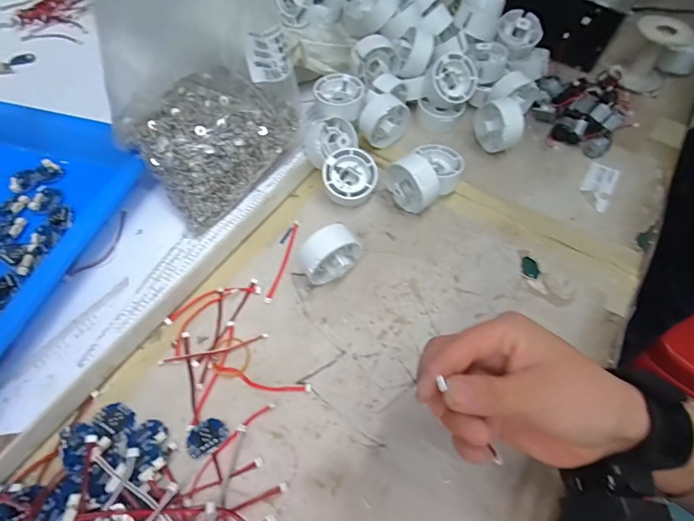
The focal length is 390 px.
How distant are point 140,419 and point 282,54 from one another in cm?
30.9

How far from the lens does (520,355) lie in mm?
204

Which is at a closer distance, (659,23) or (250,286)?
(250,286)

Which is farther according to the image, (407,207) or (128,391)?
(407,207)

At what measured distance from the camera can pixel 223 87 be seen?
36.0 cm

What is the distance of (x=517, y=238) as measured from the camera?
384mm

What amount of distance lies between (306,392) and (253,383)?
43 mm

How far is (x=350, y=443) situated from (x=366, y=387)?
43 millimetres

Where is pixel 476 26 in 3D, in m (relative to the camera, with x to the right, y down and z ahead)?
(0.157, -0.284, 0.472)

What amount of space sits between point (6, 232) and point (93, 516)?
0.254 metres

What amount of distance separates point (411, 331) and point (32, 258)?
32.6cm

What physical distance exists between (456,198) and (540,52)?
0.865ft

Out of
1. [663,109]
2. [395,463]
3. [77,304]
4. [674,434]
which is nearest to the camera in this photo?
[674,434]

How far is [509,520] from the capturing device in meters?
0.261

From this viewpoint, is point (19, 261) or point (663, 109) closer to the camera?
point (19, 261)

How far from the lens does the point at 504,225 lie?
0.392 m

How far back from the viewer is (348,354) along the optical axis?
325 millimetres

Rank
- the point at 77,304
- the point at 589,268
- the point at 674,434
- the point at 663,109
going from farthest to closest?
the point at 663,109 → the point at 589,268 → the point at 77,304 → the point at 674,434

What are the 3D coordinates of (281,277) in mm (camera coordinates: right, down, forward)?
(-61, 16, 361)

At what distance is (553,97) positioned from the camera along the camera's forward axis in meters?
0.493

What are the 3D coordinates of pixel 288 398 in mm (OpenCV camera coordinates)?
(-46, 109, 305)

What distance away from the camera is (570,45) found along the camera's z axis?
543mm

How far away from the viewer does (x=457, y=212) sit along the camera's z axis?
407mm
